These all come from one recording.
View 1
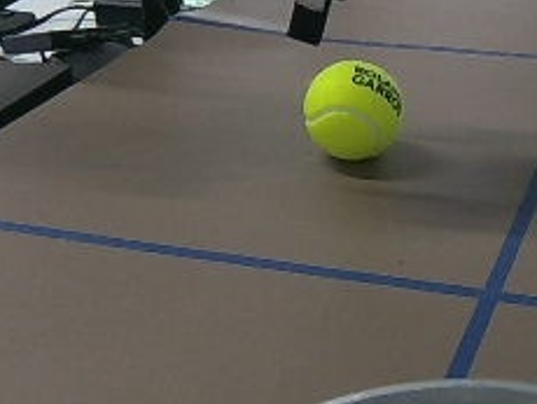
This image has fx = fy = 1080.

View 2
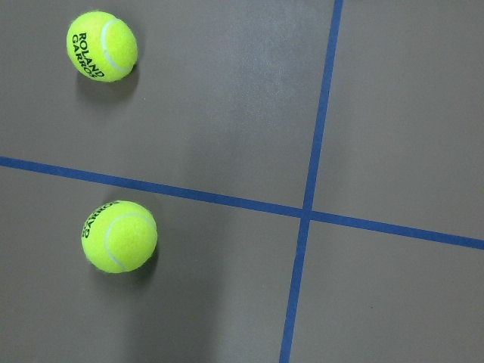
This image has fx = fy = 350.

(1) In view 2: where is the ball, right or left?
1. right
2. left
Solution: 2
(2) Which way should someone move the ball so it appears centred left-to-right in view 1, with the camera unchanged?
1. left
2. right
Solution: 1
